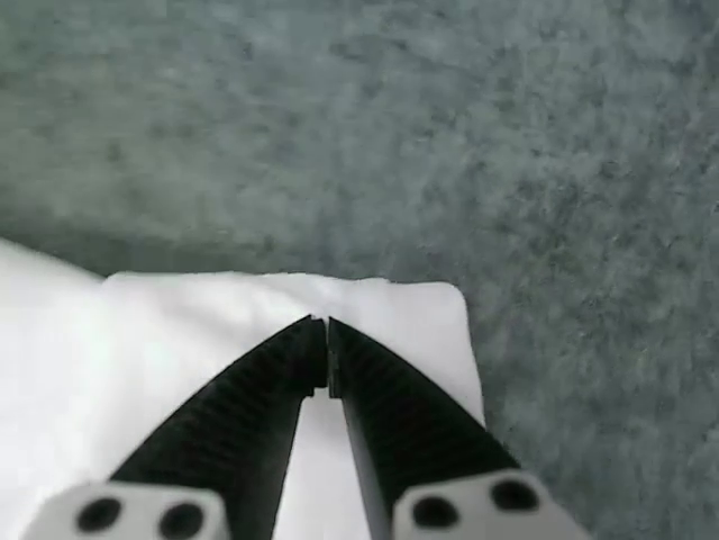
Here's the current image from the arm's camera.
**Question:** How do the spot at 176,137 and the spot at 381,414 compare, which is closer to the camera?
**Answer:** The spot at 381,414

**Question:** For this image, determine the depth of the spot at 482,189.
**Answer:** About 14.2 cm

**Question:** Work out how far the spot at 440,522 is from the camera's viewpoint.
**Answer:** About 7.4 cm

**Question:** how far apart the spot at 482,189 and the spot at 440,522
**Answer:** About 9.3 cm

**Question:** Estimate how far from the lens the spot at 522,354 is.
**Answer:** About 15.3 cm

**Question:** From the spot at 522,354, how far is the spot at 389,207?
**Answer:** About 6.0 cm

